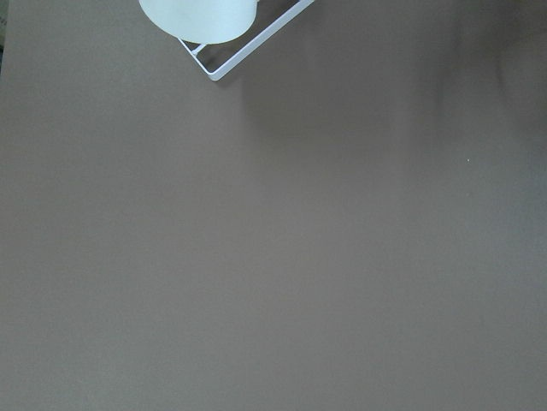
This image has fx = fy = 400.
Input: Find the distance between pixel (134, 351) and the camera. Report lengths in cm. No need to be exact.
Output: approx. 33 cm
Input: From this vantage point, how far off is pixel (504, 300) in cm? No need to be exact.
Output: approx. 31 cm
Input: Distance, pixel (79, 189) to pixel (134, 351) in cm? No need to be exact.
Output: approx. 15 cm
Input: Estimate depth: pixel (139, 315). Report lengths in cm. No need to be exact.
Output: approx. 33 cm
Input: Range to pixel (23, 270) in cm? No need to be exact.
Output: approx. 34 cm
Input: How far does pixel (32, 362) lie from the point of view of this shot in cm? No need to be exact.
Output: approx. 34 cm
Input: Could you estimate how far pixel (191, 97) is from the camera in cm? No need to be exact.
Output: approx. 34 cm
